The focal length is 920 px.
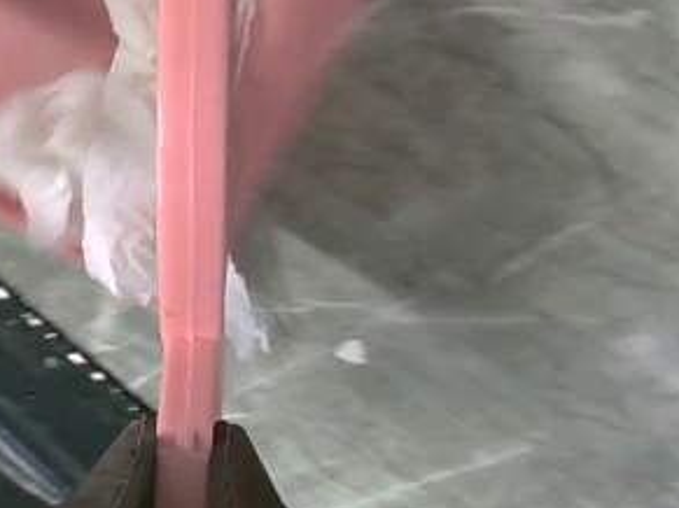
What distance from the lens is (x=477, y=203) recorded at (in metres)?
0.250

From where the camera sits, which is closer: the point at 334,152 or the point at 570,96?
the point at 570,96

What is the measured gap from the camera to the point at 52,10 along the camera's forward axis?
0.267 m

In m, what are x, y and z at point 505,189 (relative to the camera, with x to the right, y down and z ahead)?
(0.042, -0.016, 0.245)

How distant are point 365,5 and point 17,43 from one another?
0.352ft

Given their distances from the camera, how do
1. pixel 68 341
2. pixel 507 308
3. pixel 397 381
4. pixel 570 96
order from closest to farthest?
pixel 570 96, pixel 507 308, pixel 397 381, pixel 68 341

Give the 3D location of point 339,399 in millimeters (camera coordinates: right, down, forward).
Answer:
(0, 46, 287)

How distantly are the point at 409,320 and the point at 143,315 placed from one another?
0.094 m

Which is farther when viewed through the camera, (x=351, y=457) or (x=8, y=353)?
(x=8, y=353)

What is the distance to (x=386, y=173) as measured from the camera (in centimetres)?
25.7

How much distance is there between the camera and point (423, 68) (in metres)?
0.243

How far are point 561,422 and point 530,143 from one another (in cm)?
7.9

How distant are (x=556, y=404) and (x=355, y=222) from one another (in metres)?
0.075

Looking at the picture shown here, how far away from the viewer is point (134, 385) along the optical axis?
1.045 feet

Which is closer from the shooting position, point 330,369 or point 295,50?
point 295,50

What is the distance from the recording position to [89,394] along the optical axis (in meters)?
0.327

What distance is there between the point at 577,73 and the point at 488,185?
35mm

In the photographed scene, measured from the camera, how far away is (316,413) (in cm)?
29.3

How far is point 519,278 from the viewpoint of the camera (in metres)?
0.252

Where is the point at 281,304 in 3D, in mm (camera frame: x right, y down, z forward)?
(-18, 16, 284)

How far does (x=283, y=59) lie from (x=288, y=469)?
138 mm

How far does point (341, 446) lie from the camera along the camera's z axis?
294 mm

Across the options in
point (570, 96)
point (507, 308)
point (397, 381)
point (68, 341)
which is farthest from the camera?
point (68, 341)
